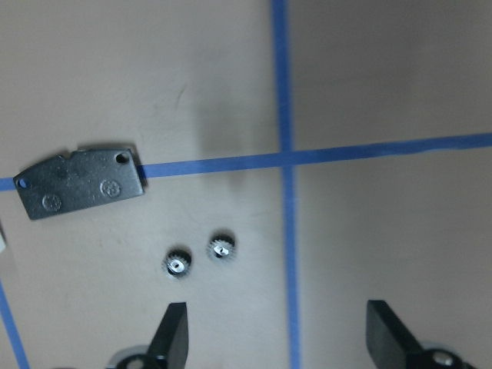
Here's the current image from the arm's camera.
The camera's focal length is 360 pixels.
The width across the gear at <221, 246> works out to 0.02m.
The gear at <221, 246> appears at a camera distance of 0.27m.
